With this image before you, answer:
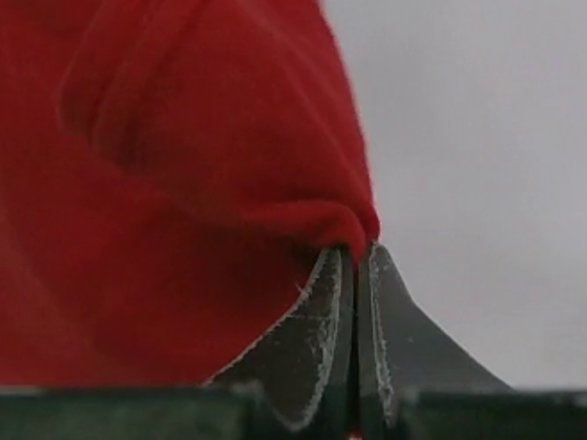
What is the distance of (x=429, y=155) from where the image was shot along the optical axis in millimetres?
642

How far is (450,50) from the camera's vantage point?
0.583 meters

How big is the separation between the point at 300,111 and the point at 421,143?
51.1 centimetres

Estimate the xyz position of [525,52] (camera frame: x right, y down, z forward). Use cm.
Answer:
(18.6, -13.4, 53.4)

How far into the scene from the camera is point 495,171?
1.958ft

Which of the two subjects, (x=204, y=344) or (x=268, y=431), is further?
(x=204, y=344)

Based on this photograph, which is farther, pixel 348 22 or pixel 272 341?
pixel 348 22

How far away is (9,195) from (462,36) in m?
0.461

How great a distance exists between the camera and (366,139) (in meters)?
0.690

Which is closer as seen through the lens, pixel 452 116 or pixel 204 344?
pixel 204 344

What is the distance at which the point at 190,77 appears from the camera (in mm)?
153

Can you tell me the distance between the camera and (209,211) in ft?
0.514

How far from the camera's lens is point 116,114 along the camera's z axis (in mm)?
157

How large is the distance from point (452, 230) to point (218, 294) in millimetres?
517

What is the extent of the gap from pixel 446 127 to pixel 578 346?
0.745ft

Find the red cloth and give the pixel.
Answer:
[120,164]

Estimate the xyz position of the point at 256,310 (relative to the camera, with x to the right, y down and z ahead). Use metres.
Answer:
(-0.008, 0.021, 0.164)

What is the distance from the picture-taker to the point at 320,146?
0.148m
